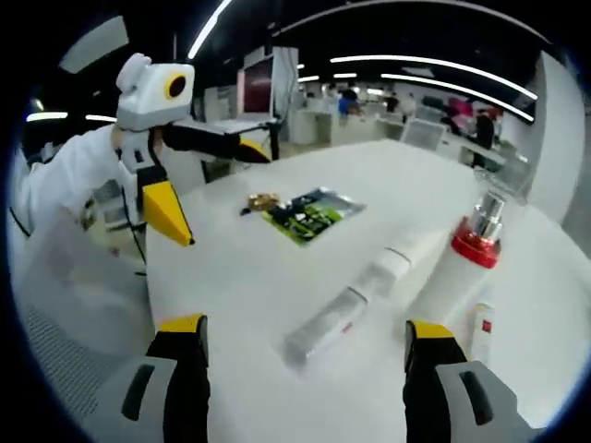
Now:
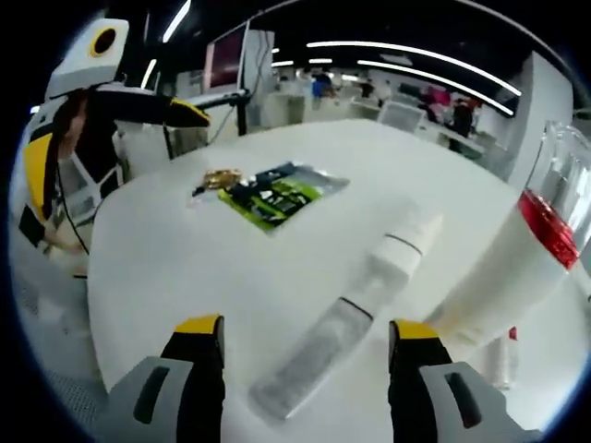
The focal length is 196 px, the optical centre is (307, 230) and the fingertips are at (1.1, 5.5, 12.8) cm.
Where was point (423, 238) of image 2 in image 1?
[414, 251]
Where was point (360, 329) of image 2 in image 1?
[358, 307]
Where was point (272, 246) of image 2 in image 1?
[304, 257]
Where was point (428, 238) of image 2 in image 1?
[420, 251]
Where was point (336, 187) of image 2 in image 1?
[355, 211]
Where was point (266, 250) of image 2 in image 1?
[299, 260]
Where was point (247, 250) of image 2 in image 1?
[286, 258]
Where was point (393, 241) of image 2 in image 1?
[390, 252]
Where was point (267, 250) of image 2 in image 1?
[300, 260]
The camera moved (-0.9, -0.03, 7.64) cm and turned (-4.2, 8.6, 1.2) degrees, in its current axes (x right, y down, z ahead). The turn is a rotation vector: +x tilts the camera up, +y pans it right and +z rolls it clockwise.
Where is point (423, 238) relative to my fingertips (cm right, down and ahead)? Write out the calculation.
Match in image 1: (414, 251)
Lens distortion: large, but it has little effect on this depth
Corrected for the turn = (414, 251) rotated by (4.2, -8.6, -1.2) degrees = (378, 234)
Parallax in x = 378 - 423 = -45 px
Pixels from centre = 378 - 307 = 71 px
Depth = (focal length × move right - pixels from centre × move ahead) / parallax = (196 × (-0.9) - 71 × 7.64) / (-45) = (-176.4 - 542.44) / (-45) = -718.84 / (-45) = 16.0 cm
Right of the camera ≈ 10.8 cm
Down from the camera ≈ 0.7 cm
Offset = (right, down, depth) - fingertips = (10.8, 0.7, 16.0) - (1.1, 5.5, 12.8) = (9.7, -4.8, 3.2) cm
Is that point where the fingertips would close? no
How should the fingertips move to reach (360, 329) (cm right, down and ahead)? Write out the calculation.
Match in image 1: (358, 307)
Lens distortion: too large to triangulate
Depth ≈ 10.1 cm
Right of the camera ≈ 3.1 cm
Down from the camera ≈ 5.8 cm
Offset = (right, down, depth) - fingertips = (3.1, 5.8, 10.1) - (1.1, 5.5, 12.8) = (2.0, 0.3, -2.7) cm
Is that point where the fingertips would close? maybe
